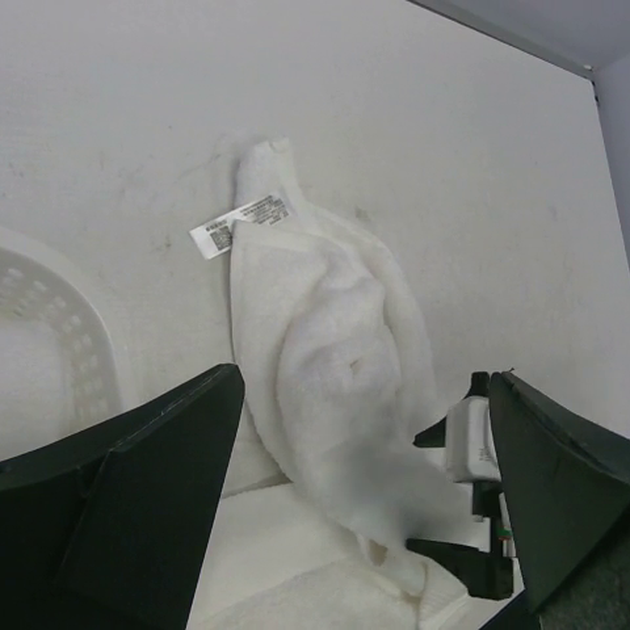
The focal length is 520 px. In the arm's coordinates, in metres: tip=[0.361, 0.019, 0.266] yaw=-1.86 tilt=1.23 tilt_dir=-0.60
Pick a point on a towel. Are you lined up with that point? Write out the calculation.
Towel: pixel (328, 335)
Spot straight below the gripper: (120, 409)
Gap right in the picture: about 0.151 m
Gap up in the picture: about 0.068 m
Picture right, in the arm's axes = (cos(yaw), sin(yaw)) = (cos(-1.86), sin(-1.86)) = (-0.285, -0.958)
Picture up, in the arm's axes = (-sin(yaw), cos(yaw)) = (0.958, -0.285)
Move = gap right * picture right + gap up * picture up = 0.151 * (-0.285, -0.958) + 0.068 * (0.958, -0.285) = (0.022, -0.164) m
Goal = tip + move = (0.361, 0.019) + (0.022, -0.164) = (0.383, -0.145) m
Distance to move = sqrt(0.022^2 + (-0.164)^2) = 0.165 m
Lined up (within 0.02 m)? 0.165 >= 0.02, so no
